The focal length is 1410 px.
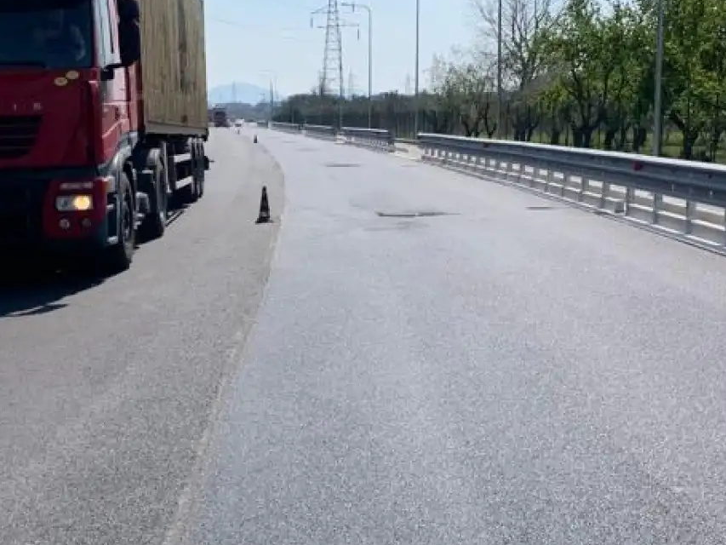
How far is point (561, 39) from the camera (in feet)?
206

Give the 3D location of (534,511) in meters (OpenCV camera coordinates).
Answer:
(0.74, 1.04, 6.21)

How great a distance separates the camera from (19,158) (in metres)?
13.7

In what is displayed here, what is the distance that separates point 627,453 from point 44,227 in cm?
802

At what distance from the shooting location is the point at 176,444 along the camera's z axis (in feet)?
24.4

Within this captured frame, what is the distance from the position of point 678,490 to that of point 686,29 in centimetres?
5060

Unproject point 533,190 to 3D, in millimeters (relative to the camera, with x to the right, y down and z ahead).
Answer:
(3779, -1825, 32228)

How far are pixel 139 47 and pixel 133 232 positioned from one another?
8.44 feet

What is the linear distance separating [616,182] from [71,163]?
12.3 meters

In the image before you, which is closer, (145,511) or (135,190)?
(145,511)

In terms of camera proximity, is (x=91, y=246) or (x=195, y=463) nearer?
(x=195, y=463)

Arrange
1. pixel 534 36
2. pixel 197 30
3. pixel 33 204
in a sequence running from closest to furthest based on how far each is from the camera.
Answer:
pixel 33 204
pixel 197 30
pixel 534 36

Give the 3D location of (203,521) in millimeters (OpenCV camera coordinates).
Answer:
(-683, 1071, 6007)

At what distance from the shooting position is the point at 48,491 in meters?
6.50

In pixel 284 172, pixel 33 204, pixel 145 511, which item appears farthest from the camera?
pixel 284 172

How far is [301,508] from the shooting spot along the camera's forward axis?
622 cm

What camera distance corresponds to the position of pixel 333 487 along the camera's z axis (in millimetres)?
6583

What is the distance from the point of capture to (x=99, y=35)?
14.0 metres

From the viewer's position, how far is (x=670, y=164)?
2058 centimetres

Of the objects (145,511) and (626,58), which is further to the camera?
(626,58)

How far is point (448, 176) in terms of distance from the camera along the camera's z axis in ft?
131

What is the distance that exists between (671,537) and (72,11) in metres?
9.73

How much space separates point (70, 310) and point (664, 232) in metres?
10.3
